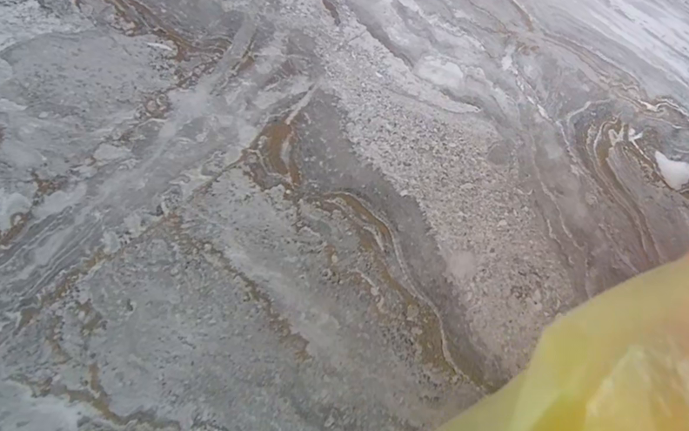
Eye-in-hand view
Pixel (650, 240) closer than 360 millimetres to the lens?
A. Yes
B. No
A
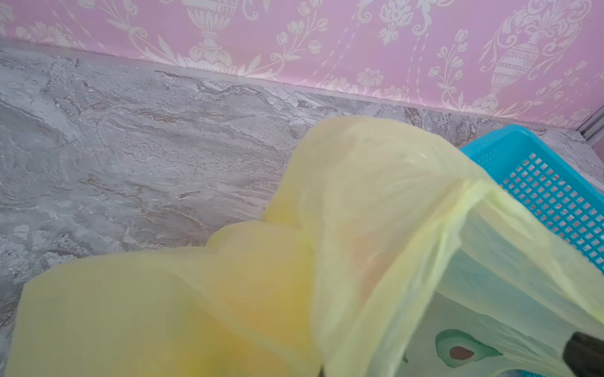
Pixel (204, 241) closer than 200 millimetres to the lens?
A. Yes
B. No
B
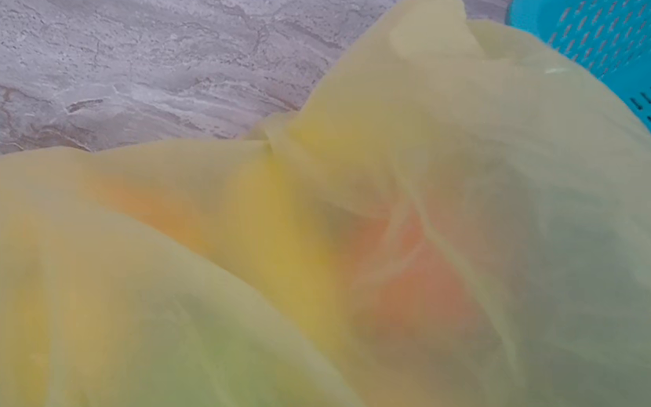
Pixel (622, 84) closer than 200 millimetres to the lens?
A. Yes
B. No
B
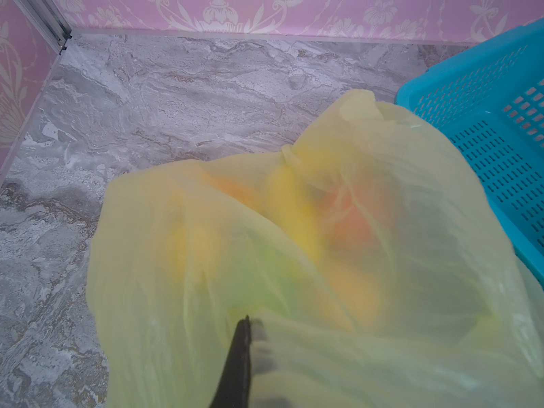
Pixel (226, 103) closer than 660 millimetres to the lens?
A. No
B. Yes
B
